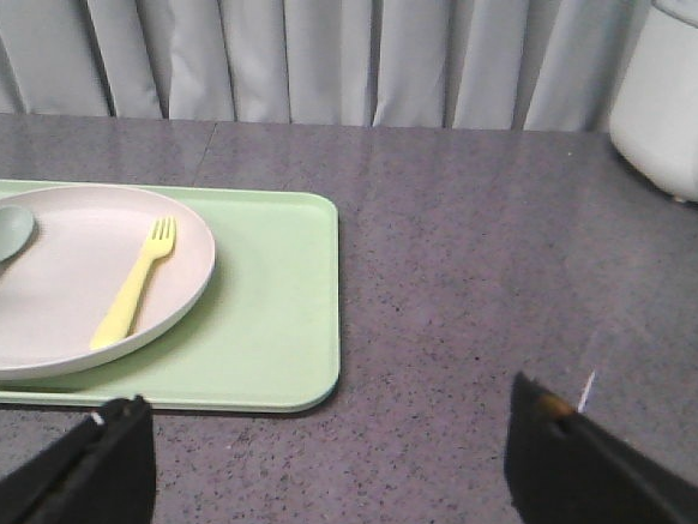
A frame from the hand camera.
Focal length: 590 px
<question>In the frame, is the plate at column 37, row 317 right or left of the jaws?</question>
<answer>left</answer>
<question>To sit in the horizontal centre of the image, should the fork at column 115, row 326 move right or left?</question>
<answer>right</answer>
